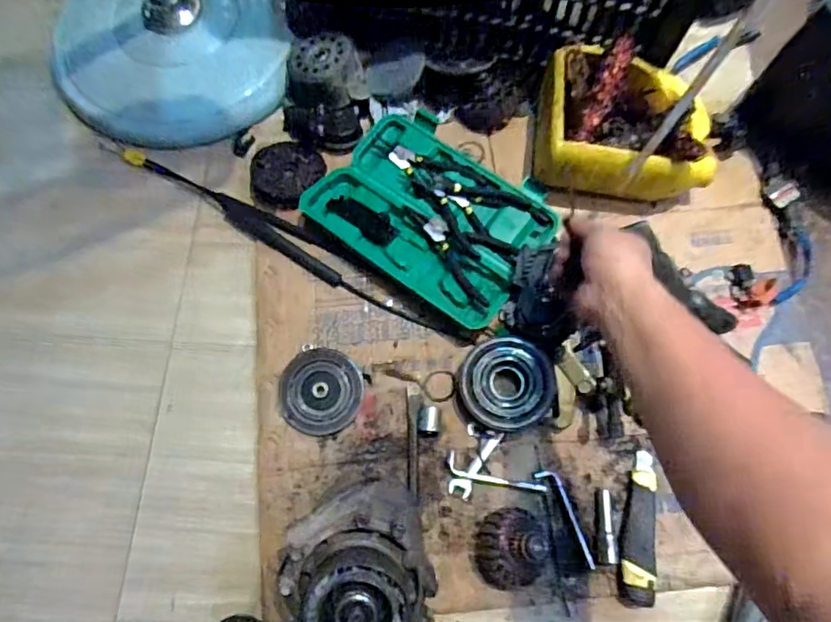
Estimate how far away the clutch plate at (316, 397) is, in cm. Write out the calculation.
Edge pixels: (321, 347), (321, 437)
True span parallel to the image plane ≈ 11.3 cm
Span in pixels = 437 - 347 = 90 px
Focal length ≈ 540 px
Distance from the camera = focal length × true span / span in pixels = 540 × 11.3 / 90 = 67.8 cm
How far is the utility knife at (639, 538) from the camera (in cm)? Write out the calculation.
Edge pixels: (638, 450), (636, 606)
True span parallel to the image plane ≈ 18.0 cm
Span in pixels = √((638 - 636)² + (606 - 450)²) = 156 px
Distance from the camera = focal length × true span / span in pixels = 540 × 18.0 / 156 = 62.3 cm
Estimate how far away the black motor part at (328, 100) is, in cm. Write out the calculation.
Edge pixels: (323, 33), (323, 150)
True span parallel to the image plane ≈ 17.2 cm
Span in pixels = 150 - 33 = 117 px
Distance from the camera = focal length × true span / span in pixels = 540 × 17.2 / 117 = 79.4 cm
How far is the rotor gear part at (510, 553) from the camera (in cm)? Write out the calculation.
Edge pixels: (510, 506), (510, 590)
True span parallel to the image plane ≈ 9.3 cm
Span in pixels = 590 - 506 = 84 px
Distance from the camera = focal length × true span / span in pixels = 540 × 9.3 / 84 = 59.8 cm
